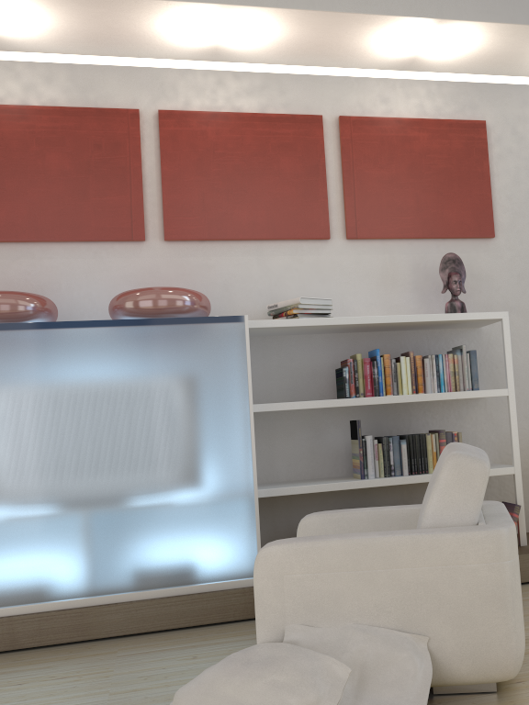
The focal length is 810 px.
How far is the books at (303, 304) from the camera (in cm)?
481.1
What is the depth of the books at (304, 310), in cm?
480.8
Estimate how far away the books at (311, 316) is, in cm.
480.3
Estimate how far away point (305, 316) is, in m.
4.800
